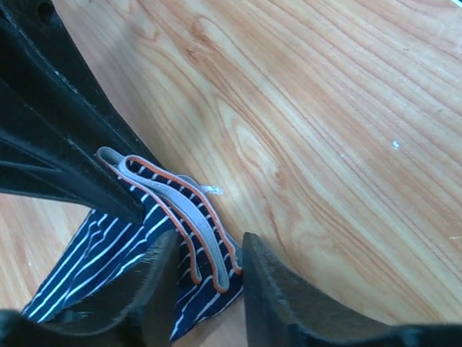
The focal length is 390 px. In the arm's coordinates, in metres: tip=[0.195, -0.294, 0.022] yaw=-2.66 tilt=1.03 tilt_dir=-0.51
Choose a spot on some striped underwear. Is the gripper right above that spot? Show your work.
Striped underwear: at (111, 242)
Spot straight below the gripper: (214, 239)
Error right in the picture ≈ -0.050 m
Error up in the picture ≈ -0.007 m
Picture right, in the arm's axes = (cos(yaw), sin(yaw)) = (cos(-2.66), sin(-2.66)) = (-0.886, -0.463)
Picture up, in the arm's axes = (-sin(yaw), cos(yaw)) = (0.463, -0.886)
Move = error right × picture right + error up × picture up = -0.050 × (-0.886, -0.463) + (-0.007) × (0.463, -0.886) = (0.041, 0.029) m
Target = tip + move = (0.195, -0.294) + (0.041, 0.029) = (0.236, -0.265) m
Length of the move = √(0.041² + 0.029²) = 0.050 m
Lined up (within 0.02 m)? 0.050 ≥ 0.02, so no
